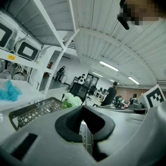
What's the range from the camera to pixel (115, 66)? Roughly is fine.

290 centimetres

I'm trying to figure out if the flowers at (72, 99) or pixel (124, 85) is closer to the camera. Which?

the flowers at (72, 99)

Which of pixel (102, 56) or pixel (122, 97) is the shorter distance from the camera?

pixel (102, 56)

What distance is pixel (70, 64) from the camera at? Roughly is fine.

428 centimetres

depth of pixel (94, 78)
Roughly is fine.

467 centimetres

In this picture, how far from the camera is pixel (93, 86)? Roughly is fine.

401 centimetres

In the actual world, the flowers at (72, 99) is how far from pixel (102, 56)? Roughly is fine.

308 centimetres

